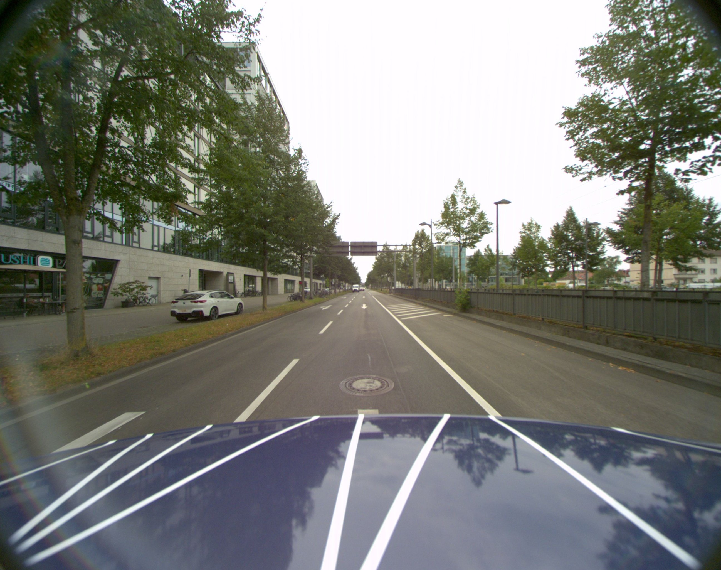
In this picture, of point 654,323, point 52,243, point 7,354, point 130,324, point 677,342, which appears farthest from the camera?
point 52,243

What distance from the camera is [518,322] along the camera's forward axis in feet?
27.6

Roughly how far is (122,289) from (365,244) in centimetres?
2225

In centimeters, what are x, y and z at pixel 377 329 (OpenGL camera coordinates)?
(59, -156, -949)

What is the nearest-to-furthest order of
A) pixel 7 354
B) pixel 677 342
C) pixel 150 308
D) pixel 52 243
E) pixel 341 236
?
pixel 677 342, pixel 7 354, pixel 52 243, pixel 150 308, pixel 341 236

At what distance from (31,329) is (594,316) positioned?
20203mm

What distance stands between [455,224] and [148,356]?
48.7ft

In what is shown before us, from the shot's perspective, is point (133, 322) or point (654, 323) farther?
point (133, 322)

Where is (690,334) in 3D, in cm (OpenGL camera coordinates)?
(527, -74, -406)

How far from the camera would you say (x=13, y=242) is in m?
13.7

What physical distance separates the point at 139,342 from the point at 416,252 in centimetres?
2171

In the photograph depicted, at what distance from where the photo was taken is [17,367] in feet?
19.4

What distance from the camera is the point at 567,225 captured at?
3382 centimetres

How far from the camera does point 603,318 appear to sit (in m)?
5.54

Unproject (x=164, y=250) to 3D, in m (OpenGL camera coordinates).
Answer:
(-18.96, 3.59, -24.31)

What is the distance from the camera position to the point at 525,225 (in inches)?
985

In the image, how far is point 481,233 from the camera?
14.2 metres

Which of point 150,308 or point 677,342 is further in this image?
point 150,308

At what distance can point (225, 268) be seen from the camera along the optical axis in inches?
1361

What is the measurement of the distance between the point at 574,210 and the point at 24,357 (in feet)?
159

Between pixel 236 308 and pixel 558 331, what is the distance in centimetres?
1543

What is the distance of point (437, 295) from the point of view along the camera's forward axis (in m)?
18.1
